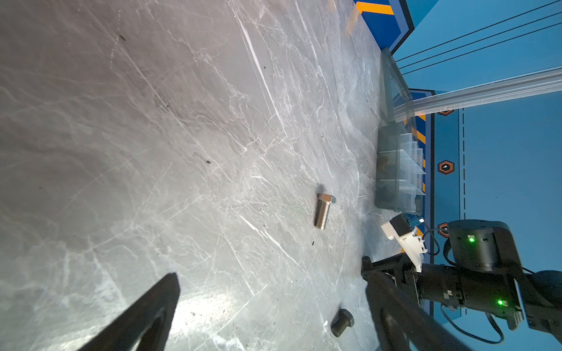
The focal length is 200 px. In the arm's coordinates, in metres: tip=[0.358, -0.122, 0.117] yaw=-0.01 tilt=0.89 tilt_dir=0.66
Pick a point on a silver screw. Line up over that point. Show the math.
Silver screw: pixel (323, 213)
Spot straight below the gripper: (185, 239)
Gap right in the picture ~ 0.198 m
Gap up in the picture ~ 0.001 m
Picture right, in the arm's axes = (cos(yaw), sin(yaw)) = (cos(-0.01), sin(-0.01)) = (1.000, -0.010)
Picture up, in the arm's axes = (-sin(yaw), cos(yaw)) = (0.010, 1.000)
Move = gap right * picture right + gap up * picture up = 0.198 * (1.000, -0.010) + 0.001 * (0.010, 1.000) = (0.198, -0.001) m
Goal = tip + move = (0.358, -0.122) + (0.198, -0.001) = (0.556, -0.123) m
Distance to move = sqrt(0.198**2 + (-0.001)**2) = 0.198 m
Lined up before moving (within 0.02 m)? 0.198 >= 0.02, so no
